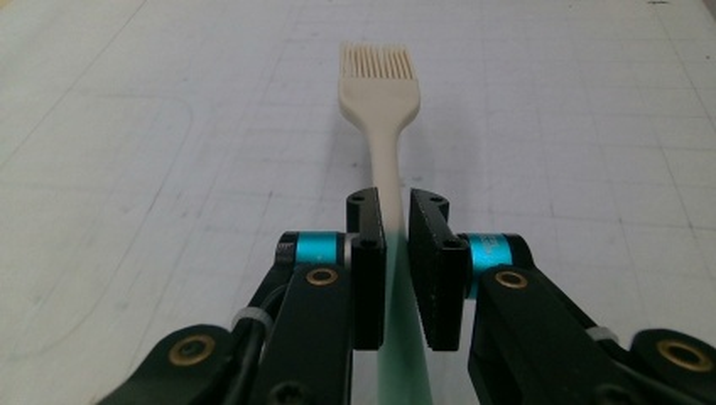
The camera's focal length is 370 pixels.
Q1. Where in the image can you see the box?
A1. Not found

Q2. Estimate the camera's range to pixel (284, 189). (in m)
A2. 0.167 meters

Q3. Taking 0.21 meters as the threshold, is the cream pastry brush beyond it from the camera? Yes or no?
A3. No

